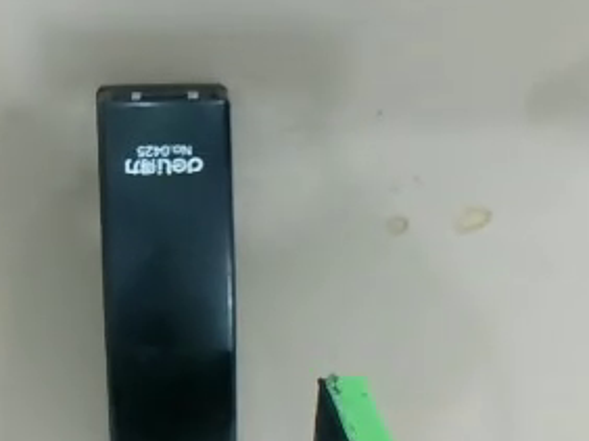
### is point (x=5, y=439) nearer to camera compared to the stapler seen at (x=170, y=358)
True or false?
false

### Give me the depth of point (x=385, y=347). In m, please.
roughly 0.213 m

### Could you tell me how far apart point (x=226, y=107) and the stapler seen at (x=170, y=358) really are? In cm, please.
roughly 5.4 cm

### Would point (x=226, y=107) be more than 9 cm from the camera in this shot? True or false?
true

